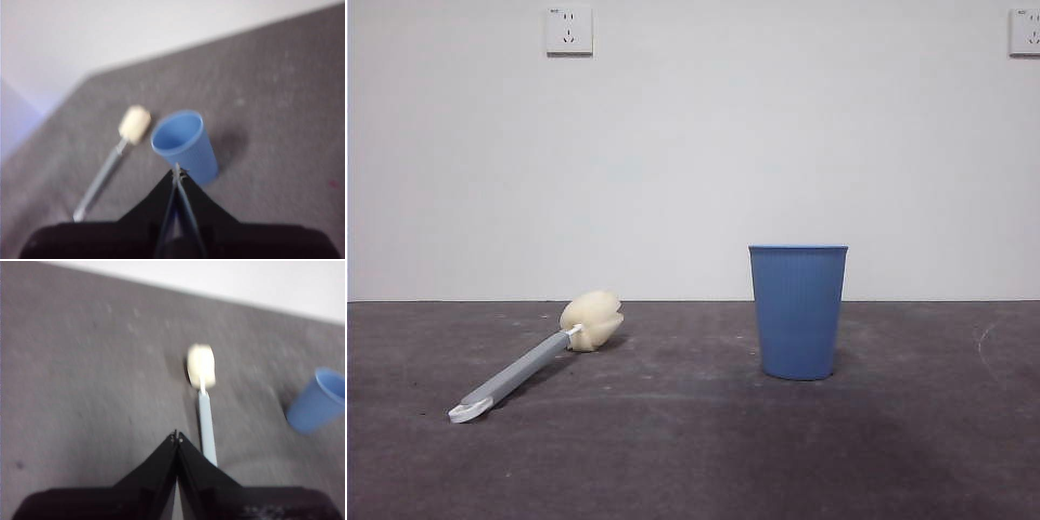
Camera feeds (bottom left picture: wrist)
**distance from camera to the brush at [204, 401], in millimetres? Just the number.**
421

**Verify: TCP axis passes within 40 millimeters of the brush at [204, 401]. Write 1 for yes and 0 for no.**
0

